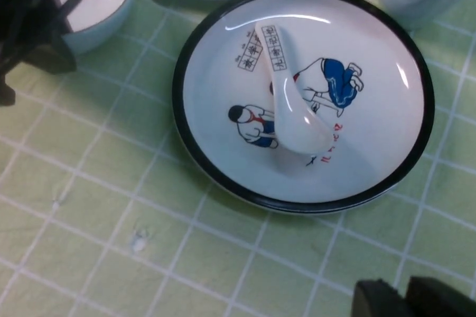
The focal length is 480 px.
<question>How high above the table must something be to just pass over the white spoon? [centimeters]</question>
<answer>2.8 cm</answer>
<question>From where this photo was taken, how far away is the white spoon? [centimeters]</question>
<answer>34.0 cm</answer>
